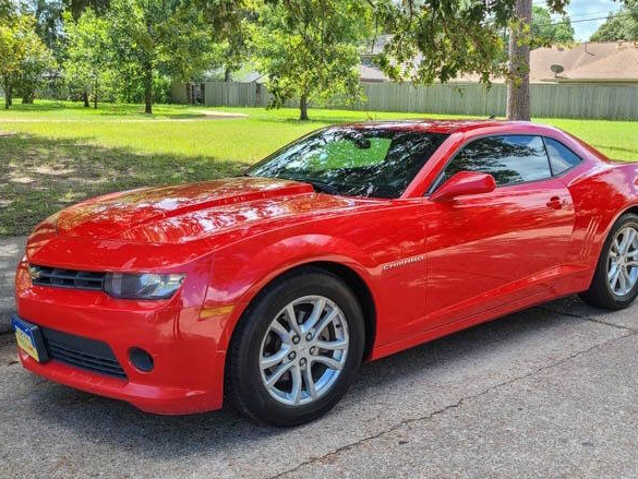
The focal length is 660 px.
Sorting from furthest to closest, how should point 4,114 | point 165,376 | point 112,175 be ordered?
1. point 4,114
2. point 112,175
3. point 165,376

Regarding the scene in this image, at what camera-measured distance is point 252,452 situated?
3036 millimetres

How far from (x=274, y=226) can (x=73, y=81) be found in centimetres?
4487

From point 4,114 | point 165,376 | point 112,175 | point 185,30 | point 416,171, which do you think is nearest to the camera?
point 165,376

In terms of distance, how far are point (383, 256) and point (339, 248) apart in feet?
0.99

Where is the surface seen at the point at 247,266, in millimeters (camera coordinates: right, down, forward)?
(-323, 122, 2975)

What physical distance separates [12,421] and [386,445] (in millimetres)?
1862

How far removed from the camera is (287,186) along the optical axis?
4023mm

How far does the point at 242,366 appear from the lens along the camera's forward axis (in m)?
2.98

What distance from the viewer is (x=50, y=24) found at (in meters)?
5.52

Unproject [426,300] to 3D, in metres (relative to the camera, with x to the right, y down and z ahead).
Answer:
(0.61, 0.35, 3.73)

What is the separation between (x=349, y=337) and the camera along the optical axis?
337 centimetres

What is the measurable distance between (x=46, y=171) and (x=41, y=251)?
8959 mm

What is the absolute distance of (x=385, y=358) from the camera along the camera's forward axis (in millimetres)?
4220

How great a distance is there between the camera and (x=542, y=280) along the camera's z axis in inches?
176

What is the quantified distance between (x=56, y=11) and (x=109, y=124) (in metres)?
19.9

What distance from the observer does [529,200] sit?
4.31 meters

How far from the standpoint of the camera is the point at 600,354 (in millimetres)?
4267

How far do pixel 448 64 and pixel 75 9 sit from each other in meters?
4.05

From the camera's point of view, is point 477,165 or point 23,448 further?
point 477,165

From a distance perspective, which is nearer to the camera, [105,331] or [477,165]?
[105,331]

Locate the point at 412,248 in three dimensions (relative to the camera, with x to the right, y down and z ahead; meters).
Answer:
(0.51, 0.05, 3.60)

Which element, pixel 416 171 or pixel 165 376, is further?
pixel 416 171
